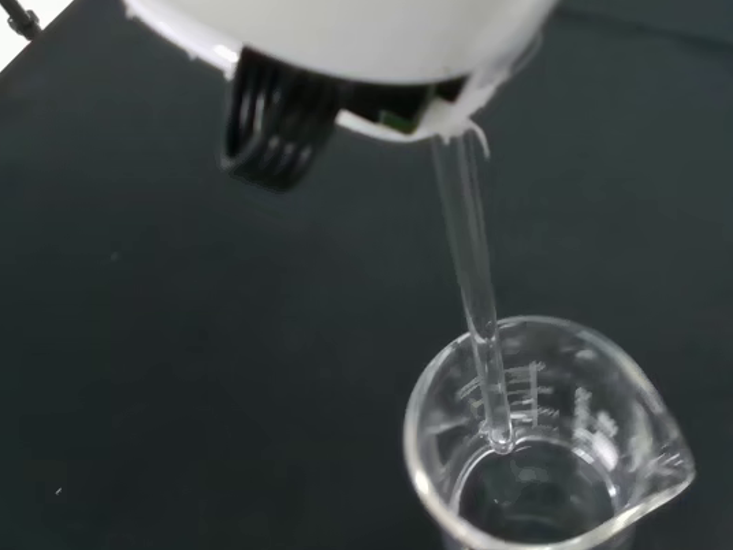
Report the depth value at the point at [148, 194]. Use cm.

The point at [148, 194] sits about 42.8 centimeters away.

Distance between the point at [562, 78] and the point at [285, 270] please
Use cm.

Estimated: 17.0 centimeters.

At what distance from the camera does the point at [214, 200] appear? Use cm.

Somewhere near 41.8 centimeters.

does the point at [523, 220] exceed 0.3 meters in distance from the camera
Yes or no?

Yes.

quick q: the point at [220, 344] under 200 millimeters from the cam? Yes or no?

No.

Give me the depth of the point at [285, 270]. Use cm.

It's about 38.7 centimeters away.

